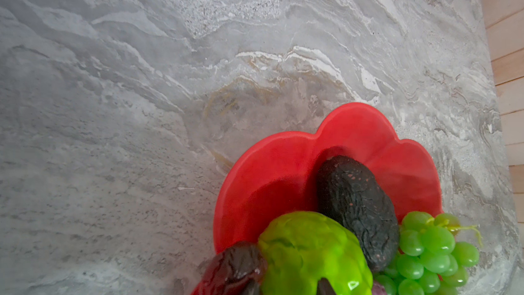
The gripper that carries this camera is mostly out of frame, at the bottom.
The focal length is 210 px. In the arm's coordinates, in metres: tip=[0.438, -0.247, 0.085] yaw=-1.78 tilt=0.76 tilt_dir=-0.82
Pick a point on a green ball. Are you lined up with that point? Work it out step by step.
Green ball: at (308, 248)
Going straight down, the gripper lands at: (265, 278)
Gap right in the image ≈ 0.019 m
Gap up in the image ≈ 0.015 m
Image right, in the arm's axes = (cos(yaw), sin(yaw)) = (cos(-1.78), sin(-1.78)) = (-0.208, -0.978)
Image up, in the arm's axes = (-sin(yaw), cos(yaw)) = (0.978, -0.208)
Move = gap right × image right + gap up × image up = 0.019 × (-0.208, -0.978) + 0.015 × (0.978, -0.208) = (0.011, -0.022) m
Target = tip + move = (0.438, -0.247) + (0.011, -0.022) = (0.449, -0.269) m
Length of the move = √(0.011² + (-0.022)²) = 0.025 m
Lined up (within 0.02 m)? 0.025 ≥ 0.02, so no
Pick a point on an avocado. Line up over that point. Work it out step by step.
Avocado: at (354, 201)
Going straight down, the gripper lands at: (265, 278)
Gap right in the image ≈ 0.068 m
Gap up in the image ≈ 0.038 m
Image right, in the arm's axes = (cos(yaw), sin(yaw)) = (cos(-1.78), sin(-1.78)) = (-0.208, -0.978)
Image up, in the arm's axes = (-sin(yaw), cos(yaw)) = (0.978, -0.208)
Move = gap right × image right + gap up × image up = 0.068 × (-0.208, -0.978) + 0.038 × (0.978, -0.208) = (0.023, -0.074) m
Target = tip + move = (0.438, -0.247) + (0.023, -0.074) = (0.461, -0.321) m
Length of the move = √(0.023² + (-0.074)²) = 0.077 m
Lined up to begin with (within 0.02 m)? 0.077 ≥ 0.02, so no
